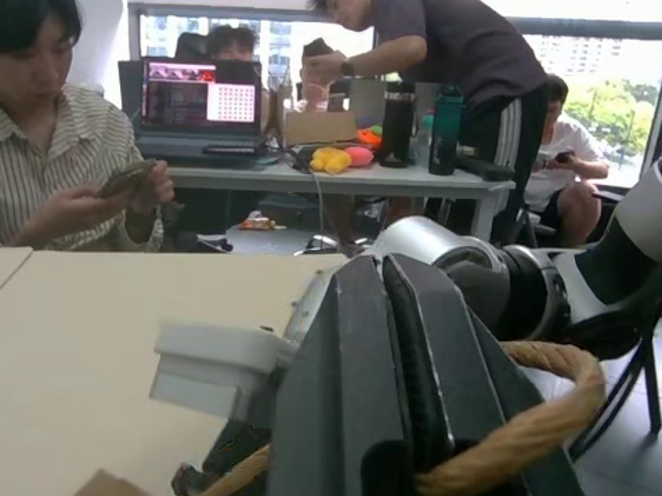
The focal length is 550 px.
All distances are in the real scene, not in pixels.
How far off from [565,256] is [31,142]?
3.003 ft

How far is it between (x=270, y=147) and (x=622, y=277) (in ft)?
3.899

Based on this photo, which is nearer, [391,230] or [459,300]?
[459,300]

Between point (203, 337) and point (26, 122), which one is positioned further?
point (26, 122)

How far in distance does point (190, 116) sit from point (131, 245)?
516 millimetres

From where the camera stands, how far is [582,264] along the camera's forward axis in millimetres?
358

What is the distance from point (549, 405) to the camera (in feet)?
0.202

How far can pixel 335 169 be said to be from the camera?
1289 millimetres

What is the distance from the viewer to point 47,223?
0.858 metres

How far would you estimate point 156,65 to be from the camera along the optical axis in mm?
1398

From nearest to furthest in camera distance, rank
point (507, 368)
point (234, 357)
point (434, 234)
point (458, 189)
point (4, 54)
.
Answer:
point (507, 368) → point (234, 357) → point (434, 234) → point (4, 54) → point (458, 189)

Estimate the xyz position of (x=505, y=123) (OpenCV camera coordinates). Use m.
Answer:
(0.444, -0.319, 1.381)

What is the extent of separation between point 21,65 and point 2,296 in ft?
1.496

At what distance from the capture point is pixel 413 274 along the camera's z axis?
85mm

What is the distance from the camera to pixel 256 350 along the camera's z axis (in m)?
0.169

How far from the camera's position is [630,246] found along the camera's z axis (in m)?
0.327

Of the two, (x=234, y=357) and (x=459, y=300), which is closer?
(x=459, y=300)

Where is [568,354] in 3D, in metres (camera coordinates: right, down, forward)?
(0.034, 0.015, 0.079)

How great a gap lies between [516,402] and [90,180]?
1102mm

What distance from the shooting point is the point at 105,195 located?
33.96 inches

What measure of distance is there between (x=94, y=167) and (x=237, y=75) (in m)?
0.511

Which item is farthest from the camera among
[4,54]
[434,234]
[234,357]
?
[4,54]

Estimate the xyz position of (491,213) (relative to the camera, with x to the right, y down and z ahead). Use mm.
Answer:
(382, -83, 1298)
